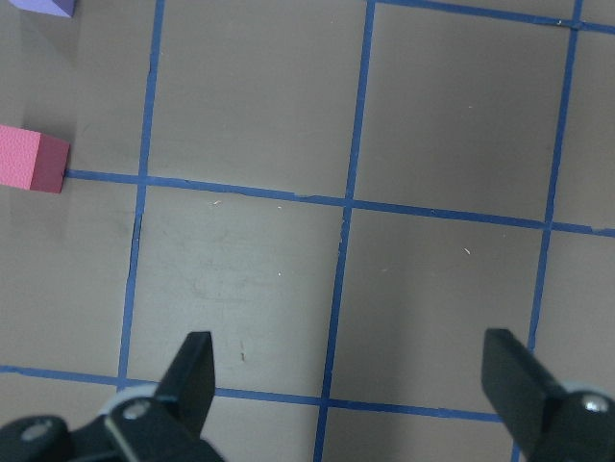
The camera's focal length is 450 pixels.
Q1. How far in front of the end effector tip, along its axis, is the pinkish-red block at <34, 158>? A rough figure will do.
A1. roughly 31 cm

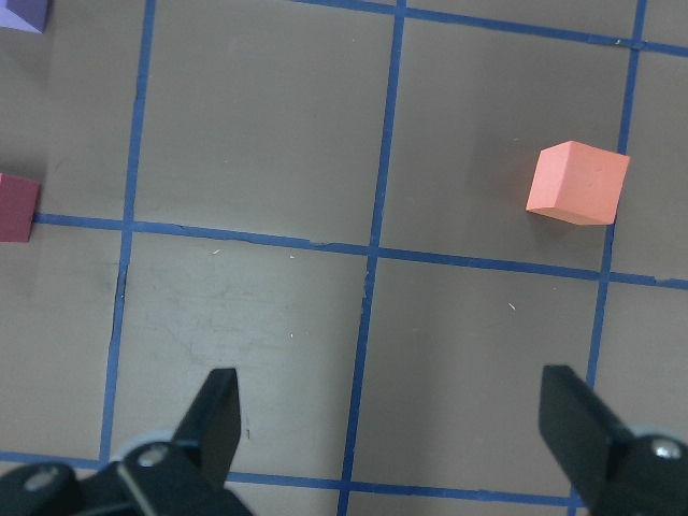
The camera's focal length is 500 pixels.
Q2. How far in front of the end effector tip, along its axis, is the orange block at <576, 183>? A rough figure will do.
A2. roughly 31 cm

